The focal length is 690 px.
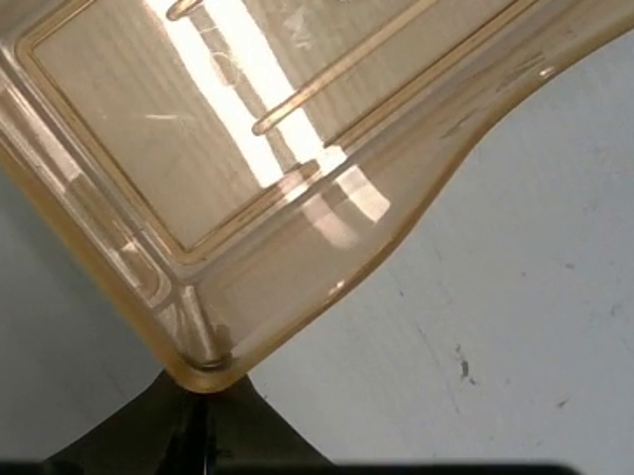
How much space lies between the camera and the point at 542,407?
0.619 feet

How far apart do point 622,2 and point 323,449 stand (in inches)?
5.17

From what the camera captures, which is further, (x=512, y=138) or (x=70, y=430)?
(x=512, y=138)

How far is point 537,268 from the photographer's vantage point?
0.184m

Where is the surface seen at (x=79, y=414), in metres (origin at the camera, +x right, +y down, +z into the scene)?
(-0.057, 0.043, 0.158)

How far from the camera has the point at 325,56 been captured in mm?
165

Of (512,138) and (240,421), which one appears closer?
(240,421)

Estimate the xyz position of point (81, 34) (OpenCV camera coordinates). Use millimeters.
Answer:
(-53, -46, 150)

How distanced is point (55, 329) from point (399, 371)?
0.086 m

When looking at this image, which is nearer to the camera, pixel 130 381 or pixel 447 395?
pixel 130 381

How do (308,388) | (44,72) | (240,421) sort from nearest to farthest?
1. (240,421)
2. (44,72)
3. (308,388)

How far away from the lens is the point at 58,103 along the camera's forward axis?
150 mm

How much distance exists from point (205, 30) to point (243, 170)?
0.033 metres

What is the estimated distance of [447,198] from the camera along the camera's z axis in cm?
17.6

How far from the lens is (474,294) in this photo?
180mm

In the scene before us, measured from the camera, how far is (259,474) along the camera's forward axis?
0.033 metres

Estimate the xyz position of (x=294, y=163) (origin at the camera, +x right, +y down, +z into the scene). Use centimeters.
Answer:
(-0.6, -1.8, 16.5)

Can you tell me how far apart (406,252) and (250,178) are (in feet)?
0.143

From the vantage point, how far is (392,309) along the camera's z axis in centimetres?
17.5

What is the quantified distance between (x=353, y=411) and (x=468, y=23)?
0.100m

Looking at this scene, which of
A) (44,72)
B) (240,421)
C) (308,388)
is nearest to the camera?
(240,421)

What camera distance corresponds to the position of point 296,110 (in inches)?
6.45
